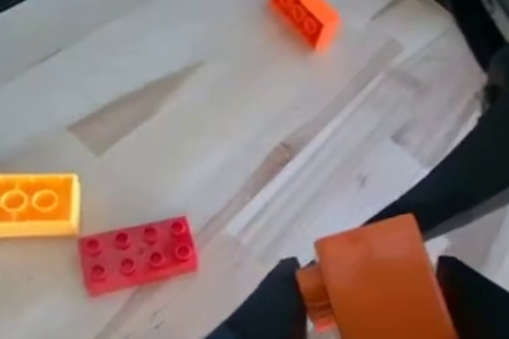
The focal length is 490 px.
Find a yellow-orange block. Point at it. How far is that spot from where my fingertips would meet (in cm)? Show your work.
Where the fingertips would meet: at (371, 282), depth: about 10.9 cm
Yellow-orange block: at (0, 204), depth: about 27.6 cm
Ahead = object depth - fingertip depth = 27.6 - 10.9 = 16.7 cm
Right of the fingertips: about -19.5 cm
Down from the fingertips: about -1.5 cm
Total distance = sqrt(ahead^2 + right^2 + down^2) = sqrt(16.7^2 + (-19.5)^2 + (-1.5)^2) = 25.7 cm
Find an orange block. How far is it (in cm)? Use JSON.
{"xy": [307, 11], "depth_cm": 40.0}
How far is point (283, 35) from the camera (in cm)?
41.3
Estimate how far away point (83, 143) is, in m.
0.322
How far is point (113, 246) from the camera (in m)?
0.283
